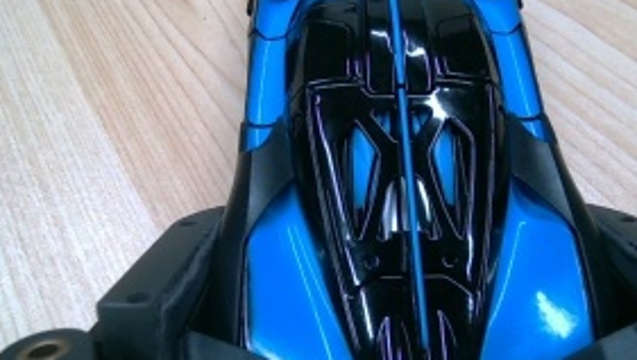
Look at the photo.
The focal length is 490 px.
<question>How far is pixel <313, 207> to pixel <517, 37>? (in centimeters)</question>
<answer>5.5</answer>
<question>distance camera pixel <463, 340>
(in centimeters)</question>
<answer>6.7</answer>
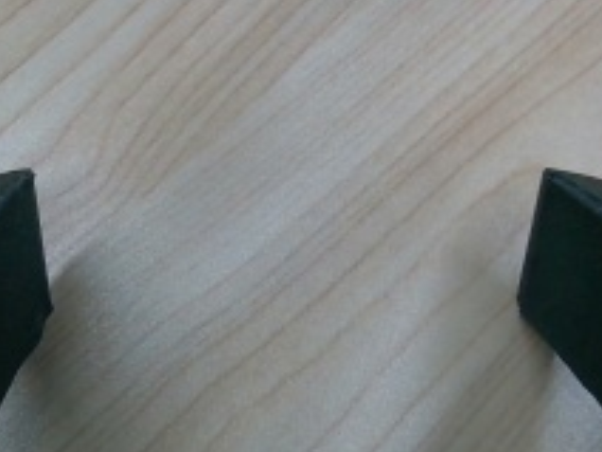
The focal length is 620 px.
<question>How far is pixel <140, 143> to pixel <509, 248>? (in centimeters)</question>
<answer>6.9</answer>
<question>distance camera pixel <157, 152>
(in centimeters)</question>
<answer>11.2</answer>
